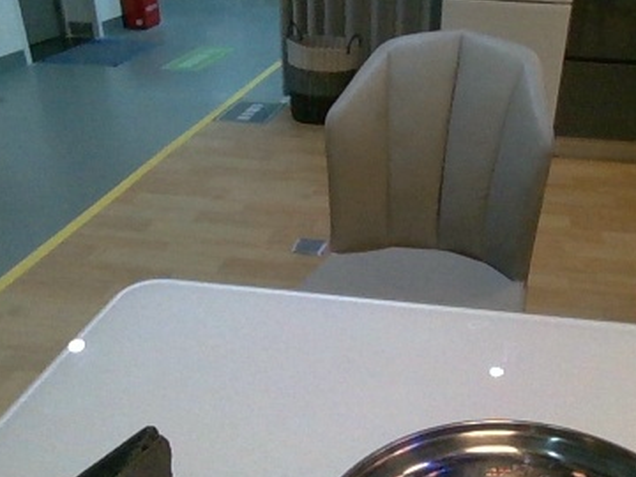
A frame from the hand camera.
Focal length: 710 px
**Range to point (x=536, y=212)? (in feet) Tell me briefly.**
About 4.5 feet.

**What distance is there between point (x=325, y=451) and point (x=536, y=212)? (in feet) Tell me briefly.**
Around 3.0 feet, point to point.

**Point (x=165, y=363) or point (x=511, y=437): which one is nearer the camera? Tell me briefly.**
That would be point (x=511, y=437).

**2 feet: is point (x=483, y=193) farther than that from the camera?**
Yes

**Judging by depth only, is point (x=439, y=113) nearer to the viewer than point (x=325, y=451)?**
No

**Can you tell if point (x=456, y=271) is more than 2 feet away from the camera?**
Yes

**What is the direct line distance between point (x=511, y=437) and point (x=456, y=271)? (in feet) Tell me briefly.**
They're about 3.6 feet apart.

